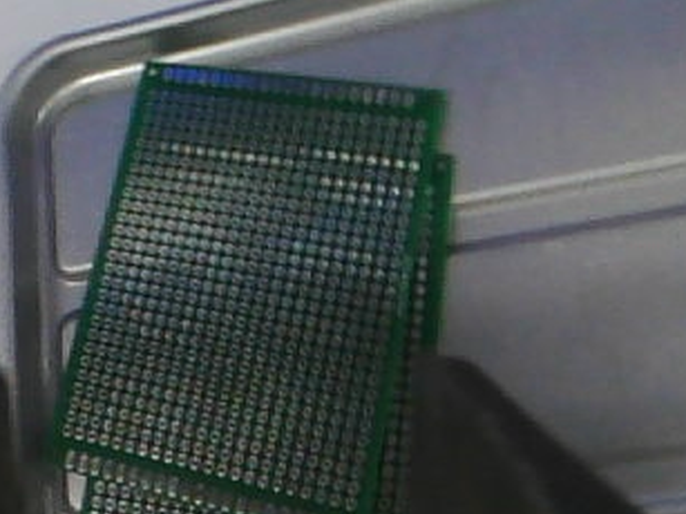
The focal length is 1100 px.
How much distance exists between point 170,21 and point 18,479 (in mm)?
93

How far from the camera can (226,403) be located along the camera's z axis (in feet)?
0.651

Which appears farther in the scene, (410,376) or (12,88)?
(12,88)

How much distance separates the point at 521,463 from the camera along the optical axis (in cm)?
9.5

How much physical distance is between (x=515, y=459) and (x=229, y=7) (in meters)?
0.138

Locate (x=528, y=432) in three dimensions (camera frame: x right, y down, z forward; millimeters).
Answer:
(16, 15, 100)

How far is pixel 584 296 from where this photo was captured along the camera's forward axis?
0.638 ft

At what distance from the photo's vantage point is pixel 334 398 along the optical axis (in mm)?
195

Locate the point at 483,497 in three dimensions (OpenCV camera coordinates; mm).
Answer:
(12, 21, 103)

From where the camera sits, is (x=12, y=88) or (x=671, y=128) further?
(x=12, y=88)

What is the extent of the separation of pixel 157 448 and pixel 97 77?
7.7cm

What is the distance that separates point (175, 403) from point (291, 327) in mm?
25

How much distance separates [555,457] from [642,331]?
10.0cm

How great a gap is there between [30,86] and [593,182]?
111 millimetres

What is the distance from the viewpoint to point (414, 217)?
0.200 metres

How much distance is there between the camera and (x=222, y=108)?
0.213 m

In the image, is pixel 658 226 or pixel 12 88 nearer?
pixel 658 226

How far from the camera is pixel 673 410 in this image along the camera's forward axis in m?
0.188

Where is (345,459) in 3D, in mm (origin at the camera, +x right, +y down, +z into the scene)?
(0, 34, 192)

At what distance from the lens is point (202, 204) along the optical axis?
0.687 feet

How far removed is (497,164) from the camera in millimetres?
202
